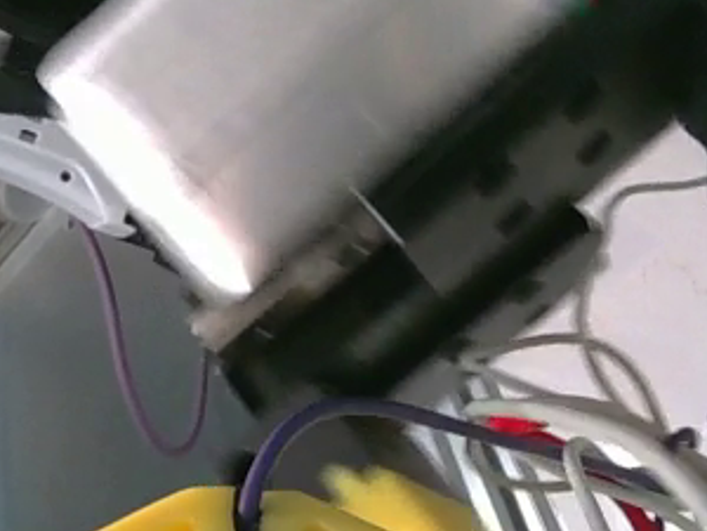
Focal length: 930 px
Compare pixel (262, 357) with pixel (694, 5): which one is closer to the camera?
pixel (694, 5)
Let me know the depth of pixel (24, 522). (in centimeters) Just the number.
74.2
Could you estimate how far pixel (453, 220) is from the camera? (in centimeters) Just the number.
13.4
